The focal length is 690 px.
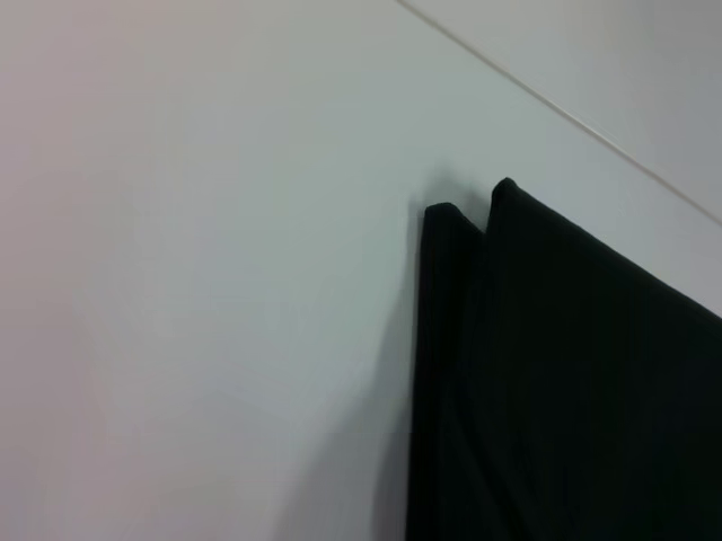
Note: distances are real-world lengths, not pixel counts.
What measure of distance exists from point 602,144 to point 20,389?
322 millimetres

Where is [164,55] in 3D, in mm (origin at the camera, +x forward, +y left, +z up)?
(229, 63, 72)

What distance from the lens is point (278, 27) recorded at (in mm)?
268

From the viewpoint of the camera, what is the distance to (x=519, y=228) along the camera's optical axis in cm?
28.5

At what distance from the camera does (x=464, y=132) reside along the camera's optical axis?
0.31m

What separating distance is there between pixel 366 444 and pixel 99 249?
0.10 m

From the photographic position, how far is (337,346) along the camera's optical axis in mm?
217

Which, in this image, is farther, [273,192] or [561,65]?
[561,65]

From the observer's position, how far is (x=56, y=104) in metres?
0.20

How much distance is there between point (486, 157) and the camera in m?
0.31

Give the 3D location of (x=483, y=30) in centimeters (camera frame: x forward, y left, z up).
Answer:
(35.6, -6.7, 12.5)

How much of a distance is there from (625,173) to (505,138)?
0.09m

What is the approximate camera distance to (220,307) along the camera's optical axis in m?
0.20

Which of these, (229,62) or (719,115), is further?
(719,115)

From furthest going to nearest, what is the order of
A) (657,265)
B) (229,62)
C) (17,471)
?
1. (657,265)
2. (229,62)
3. (17,471)

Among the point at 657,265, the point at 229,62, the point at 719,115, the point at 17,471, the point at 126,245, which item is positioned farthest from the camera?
the point at 719,115

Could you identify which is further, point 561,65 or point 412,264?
point 561,65

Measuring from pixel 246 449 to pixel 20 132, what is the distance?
10.5 cm

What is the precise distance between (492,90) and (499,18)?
0.06 m

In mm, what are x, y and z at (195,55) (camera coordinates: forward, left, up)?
(237, 54, 75)

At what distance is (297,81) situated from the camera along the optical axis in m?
0.26

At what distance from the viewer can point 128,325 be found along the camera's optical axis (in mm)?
181

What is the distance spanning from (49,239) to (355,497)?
0.11 meters
